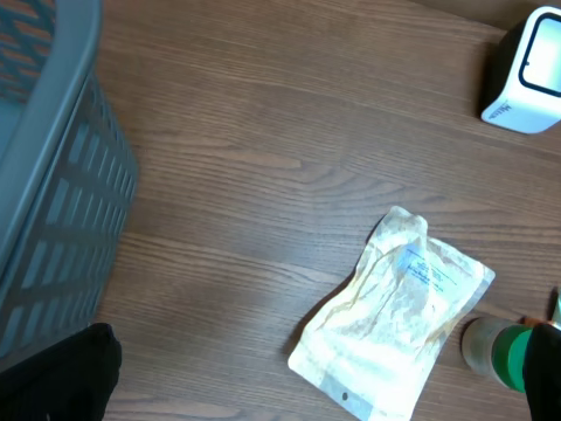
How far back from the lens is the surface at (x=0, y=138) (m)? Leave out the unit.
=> 0.407
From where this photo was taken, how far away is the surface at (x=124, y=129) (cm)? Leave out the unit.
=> 44.3
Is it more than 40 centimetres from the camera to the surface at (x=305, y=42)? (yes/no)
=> Yes
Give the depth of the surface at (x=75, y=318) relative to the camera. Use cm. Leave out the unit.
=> 32.6
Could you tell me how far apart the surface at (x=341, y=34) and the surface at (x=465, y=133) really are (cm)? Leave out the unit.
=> 20.6
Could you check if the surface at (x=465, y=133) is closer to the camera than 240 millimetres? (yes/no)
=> No
